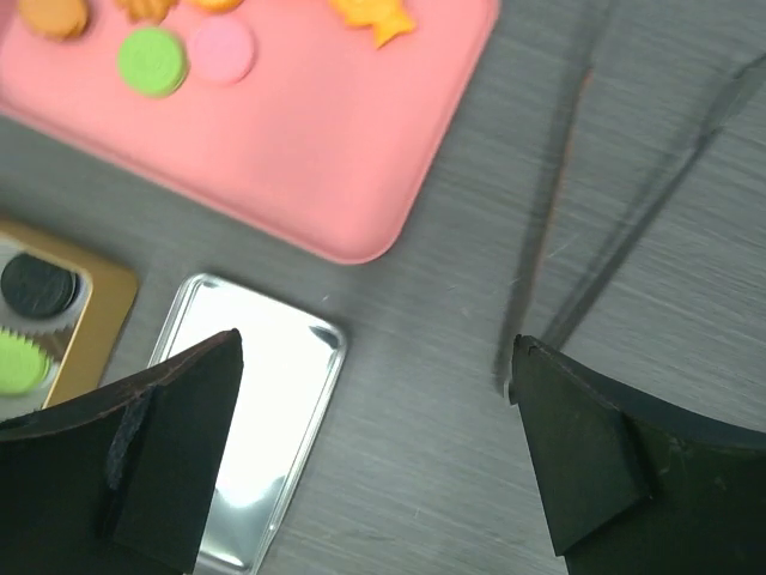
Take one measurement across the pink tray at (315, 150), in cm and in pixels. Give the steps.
True span ≈ 26.7 cm
Edge pixels: (44, 131), (444, 131)
Span in the image = 444 - 44 = 400 px
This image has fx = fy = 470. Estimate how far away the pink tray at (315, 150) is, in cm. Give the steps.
Depth = focal length × true span / span in the image = 470 × 26.7 / 400 = 31.4 cm
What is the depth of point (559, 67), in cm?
31.7
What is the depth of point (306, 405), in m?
0.32
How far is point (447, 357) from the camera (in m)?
0.32
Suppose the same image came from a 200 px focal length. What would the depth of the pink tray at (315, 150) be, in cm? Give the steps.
Depth = focal length × true span / span in the image = 200 × 26.7 / 400 = 13.3 cm
